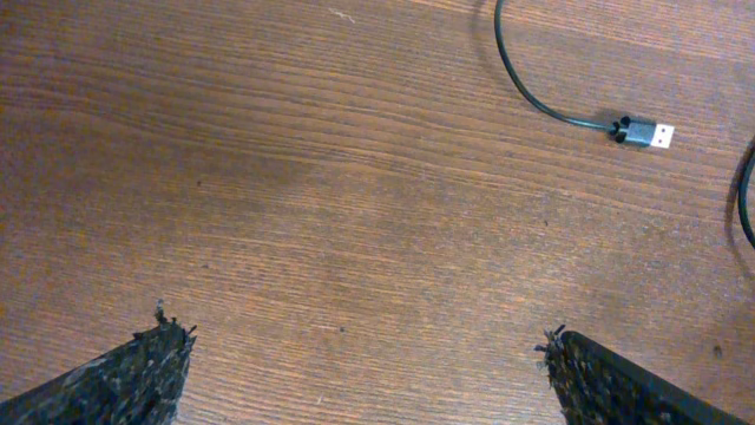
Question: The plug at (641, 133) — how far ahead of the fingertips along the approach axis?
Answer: 136 mm

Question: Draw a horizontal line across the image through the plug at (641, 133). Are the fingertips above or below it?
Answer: below

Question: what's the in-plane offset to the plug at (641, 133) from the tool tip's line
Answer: right by 145 mm, up by 19 mm

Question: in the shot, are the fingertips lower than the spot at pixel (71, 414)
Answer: no

